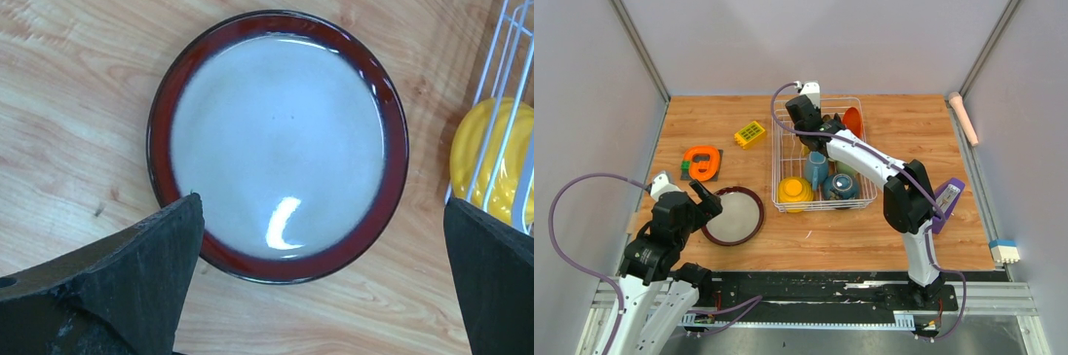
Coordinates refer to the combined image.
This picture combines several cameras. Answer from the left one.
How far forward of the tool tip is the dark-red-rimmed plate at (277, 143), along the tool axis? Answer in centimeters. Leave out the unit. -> 13.1
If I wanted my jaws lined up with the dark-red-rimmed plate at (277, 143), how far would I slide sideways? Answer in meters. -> 0.038 left
